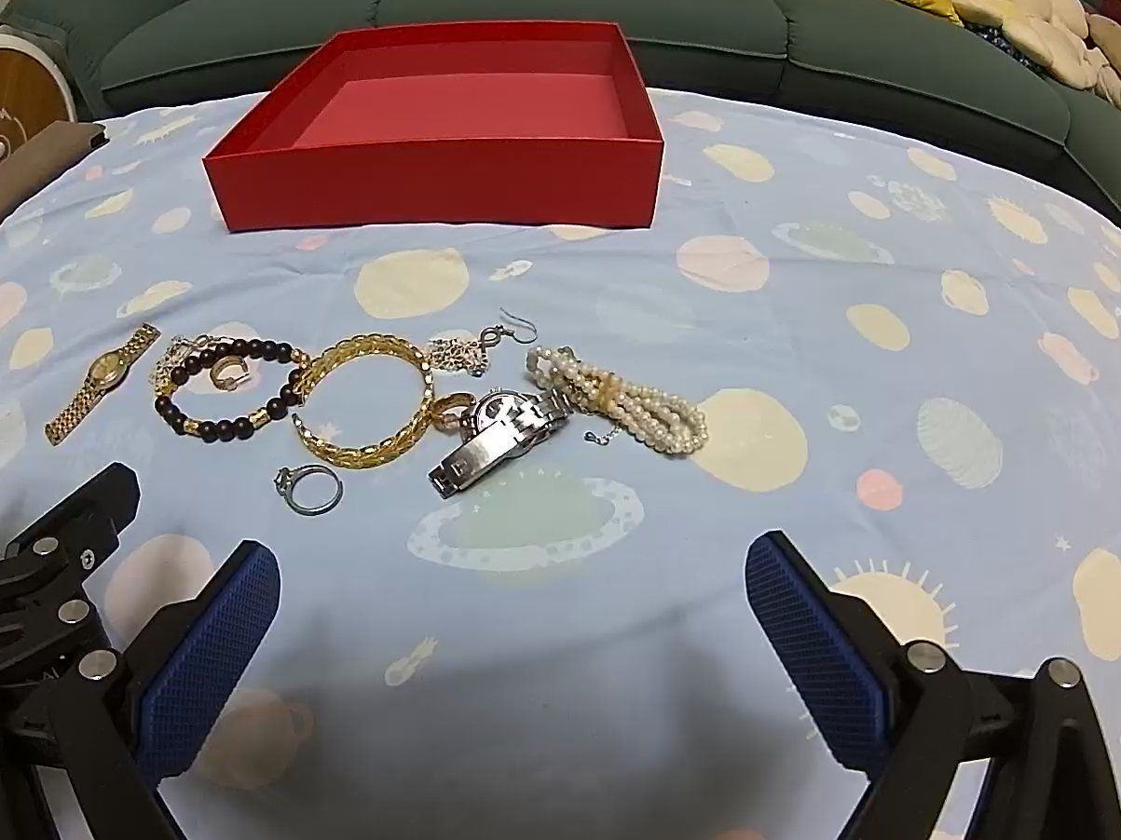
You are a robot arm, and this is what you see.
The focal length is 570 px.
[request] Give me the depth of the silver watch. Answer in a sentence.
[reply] The silver watch is at a depth of 18.7 centimeters.
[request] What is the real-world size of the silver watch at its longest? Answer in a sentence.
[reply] The actual length of the silver watch is close to 5.1 centimeters.
